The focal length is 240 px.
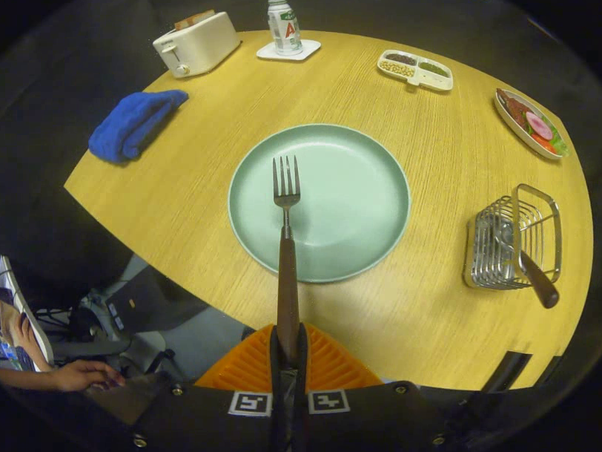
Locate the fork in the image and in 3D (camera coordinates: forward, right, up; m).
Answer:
[286, 252], at (0.180, -0.011, -0.023)

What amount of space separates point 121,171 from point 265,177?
0.306 metres

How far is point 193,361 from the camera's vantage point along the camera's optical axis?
0.975 m

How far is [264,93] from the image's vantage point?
380 millimetres

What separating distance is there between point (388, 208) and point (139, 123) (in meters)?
0.431

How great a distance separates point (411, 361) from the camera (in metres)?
0.209

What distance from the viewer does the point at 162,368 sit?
95.5 centimetres

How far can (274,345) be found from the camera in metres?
0.111

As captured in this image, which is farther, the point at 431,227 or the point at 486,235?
the point at 431,227

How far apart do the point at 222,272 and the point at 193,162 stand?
0.204 m

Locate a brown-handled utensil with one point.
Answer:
(534, 278)

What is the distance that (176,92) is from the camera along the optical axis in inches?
14.85

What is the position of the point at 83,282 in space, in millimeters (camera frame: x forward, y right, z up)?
(980, -1301, -382)

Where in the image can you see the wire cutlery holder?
(511,241)

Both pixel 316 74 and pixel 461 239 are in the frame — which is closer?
pixel 461 239

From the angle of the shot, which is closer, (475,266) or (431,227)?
(475,266)

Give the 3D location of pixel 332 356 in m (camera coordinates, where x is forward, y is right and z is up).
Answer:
(0.100, 0.016, -0.071)

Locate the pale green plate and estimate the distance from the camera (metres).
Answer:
(352, 252), 0.255 metres

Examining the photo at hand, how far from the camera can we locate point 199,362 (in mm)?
971

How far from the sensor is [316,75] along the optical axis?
38.8 cm

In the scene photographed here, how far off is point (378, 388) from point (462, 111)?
48.3 centimetres
